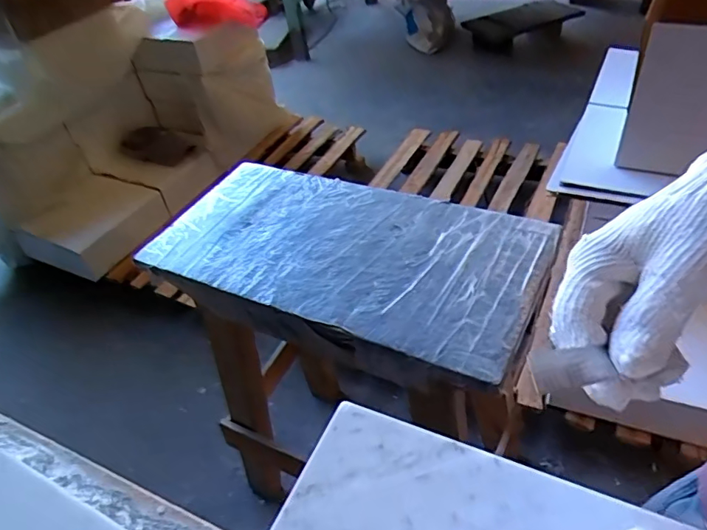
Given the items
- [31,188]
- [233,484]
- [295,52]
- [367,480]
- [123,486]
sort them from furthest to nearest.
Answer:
[295,52]
[31,188]
[233,484]
[123,486]
[367,480]

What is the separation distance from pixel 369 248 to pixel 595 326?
416 millimetres

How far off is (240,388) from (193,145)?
1122mm

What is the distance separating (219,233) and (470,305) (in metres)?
0.37

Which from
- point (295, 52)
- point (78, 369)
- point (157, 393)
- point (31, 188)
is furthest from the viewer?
point (295, 52)

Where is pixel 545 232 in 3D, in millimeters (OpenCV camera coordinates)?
(232, -39, 616)

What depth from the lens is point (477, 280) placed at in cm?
57.9

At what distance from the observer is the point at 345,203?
2.384 ft

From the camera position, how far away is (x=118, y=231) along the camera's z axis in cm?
148.5

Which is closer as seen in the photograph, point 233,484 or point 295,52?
point 233,484

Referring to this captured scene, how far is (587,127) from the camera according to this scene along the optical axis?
1.05 metres

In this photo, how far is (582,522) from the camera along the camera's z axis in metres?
0.22

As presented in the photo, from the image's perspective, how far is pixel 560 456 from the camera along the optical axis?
41.88 inches

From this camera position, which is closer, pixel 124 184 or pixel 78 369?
pixel 78 369

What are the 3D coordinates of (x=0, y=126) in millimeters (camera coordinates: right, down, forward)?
(-1038, -407, 1502)

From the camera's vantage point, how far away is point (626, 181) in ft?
3.18

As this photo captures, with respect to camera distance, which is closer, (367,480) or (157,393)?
(367,480)

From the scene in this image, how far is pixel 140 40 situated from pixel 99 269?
82.2cm

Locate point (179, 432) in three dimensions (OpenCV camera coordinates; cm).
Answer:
(-40.8, 39.4, 120.1)

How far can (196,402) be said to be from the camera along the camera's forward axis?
1272mm

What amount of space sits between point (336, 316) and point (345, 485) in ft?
1.08

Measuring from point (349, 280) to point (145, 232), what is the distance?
1.12 meters

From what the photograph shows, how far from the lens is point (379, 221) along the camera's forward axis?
2.244ft
